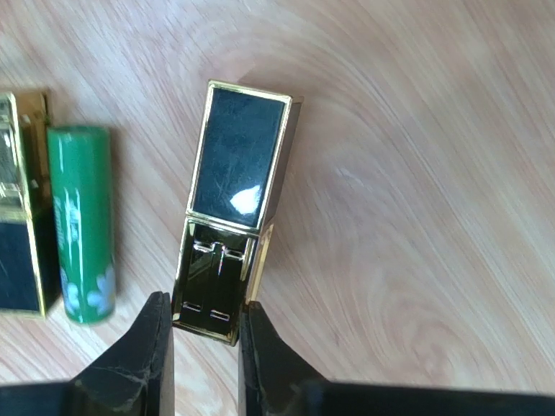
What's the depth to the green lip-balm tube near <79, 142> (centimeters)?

13.9

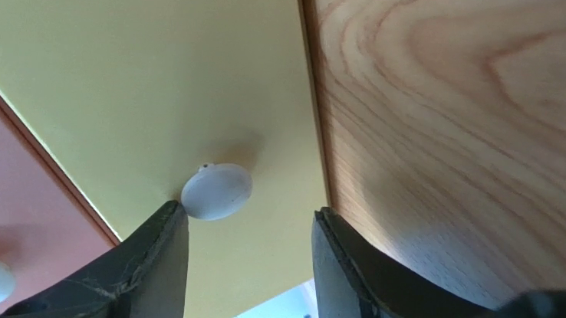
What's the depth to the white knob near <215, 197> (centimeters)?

13.9

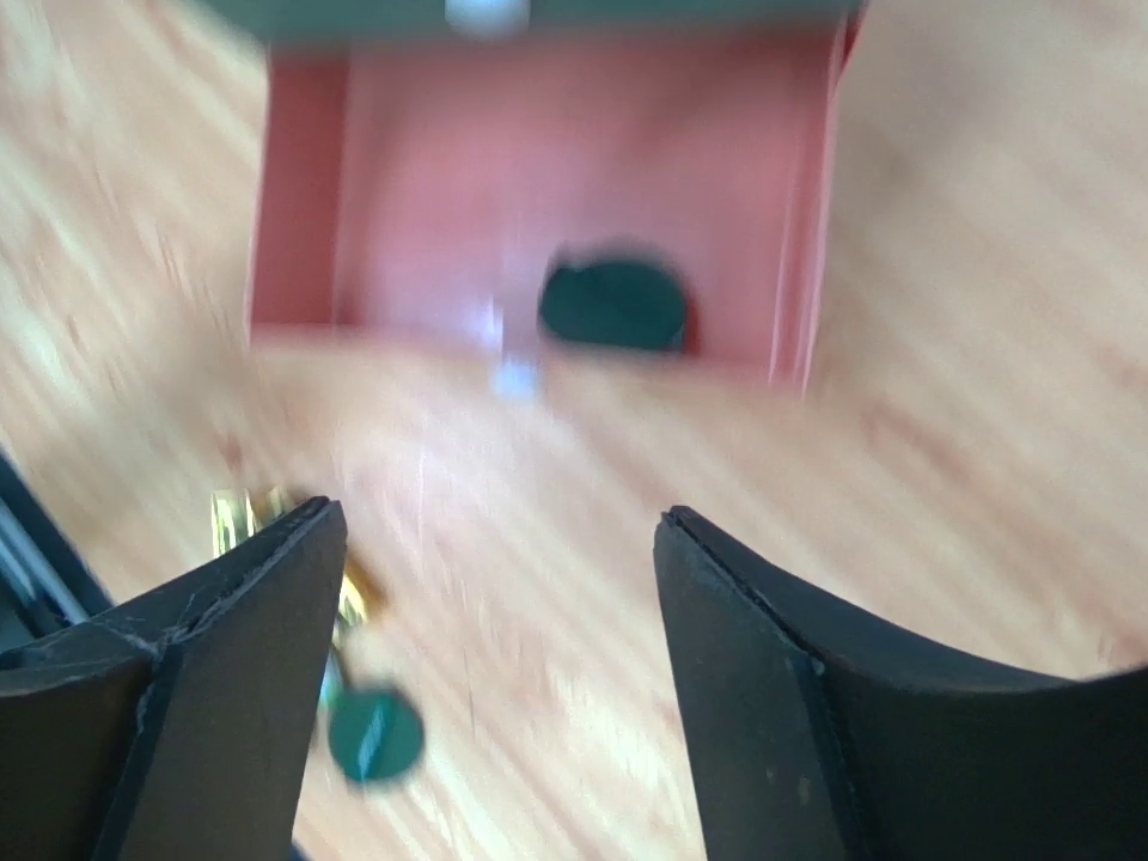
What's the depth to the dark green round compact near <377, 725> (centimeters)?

39.3

